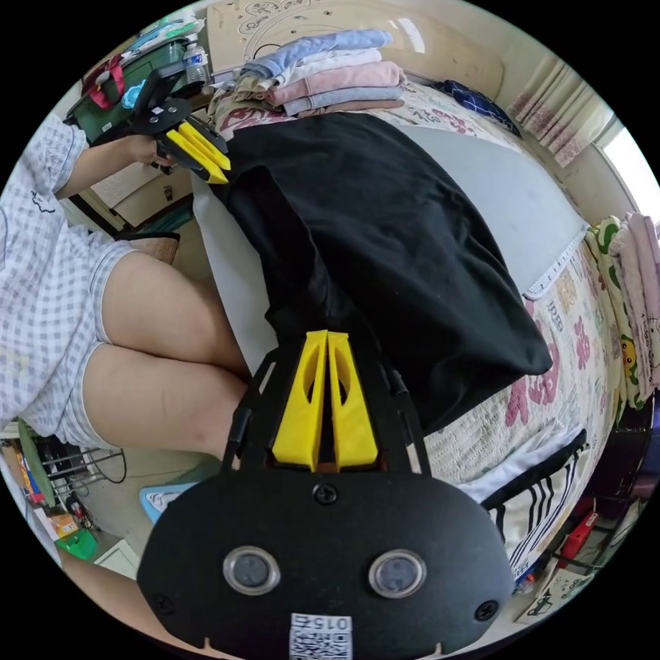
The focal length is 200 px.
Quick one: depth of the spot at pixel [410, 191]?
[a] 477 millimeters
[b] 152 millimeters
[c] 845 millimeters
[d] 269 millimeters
d

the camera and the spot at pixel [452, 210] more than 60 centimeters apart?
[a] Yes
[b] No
b

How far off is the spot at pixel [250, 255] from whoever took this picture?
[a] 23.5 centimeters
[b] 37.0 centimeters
a

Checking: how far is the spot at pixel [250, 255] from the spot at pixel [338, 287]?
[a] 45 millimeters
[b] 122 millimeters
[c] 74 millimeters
b

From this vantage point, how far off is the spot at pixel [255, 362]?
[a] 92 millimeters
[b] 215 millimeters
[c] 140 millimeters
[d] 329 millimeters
b

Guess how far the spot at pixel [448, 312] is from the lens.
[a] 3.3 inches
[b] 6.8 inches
b

